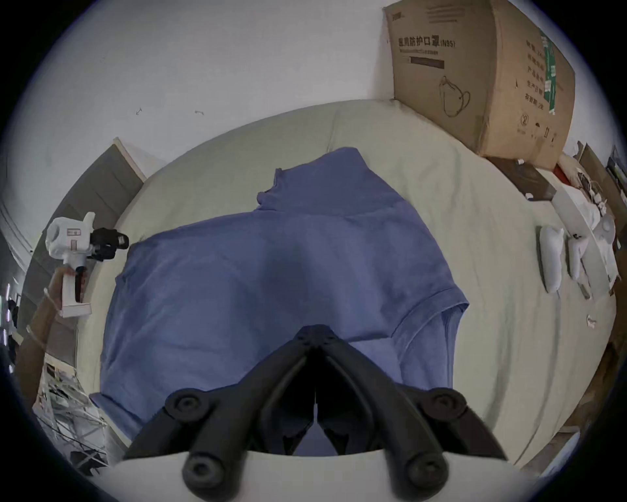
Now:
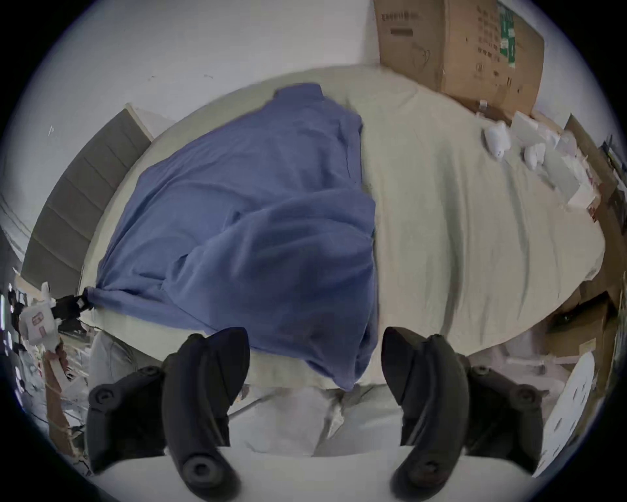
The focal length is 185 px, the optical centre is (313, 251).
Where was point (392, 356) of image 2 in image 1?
on the gripper
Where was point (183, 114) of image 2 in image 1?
[175, 155]
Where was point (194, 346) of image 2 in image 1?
on the gripper
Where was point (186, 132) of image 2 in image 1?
[170, 194]
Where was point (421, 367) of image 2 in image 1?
on the gripper
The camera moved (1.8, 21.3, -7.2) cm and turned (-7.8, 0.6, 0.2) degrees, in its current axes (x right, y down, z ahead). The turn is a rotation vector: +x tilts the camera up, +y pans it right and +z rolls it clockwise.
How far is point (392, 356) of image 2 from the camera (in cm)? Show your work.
Match in image 1: it moves with the camera, so can't triangulate
Depth ≈ 10.2 cm
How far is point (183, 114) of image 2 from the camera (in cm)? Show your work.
Match in image 1: (175, 155)
Lens distortion: too large to triangulate
Depth ≈ 75.3 cm
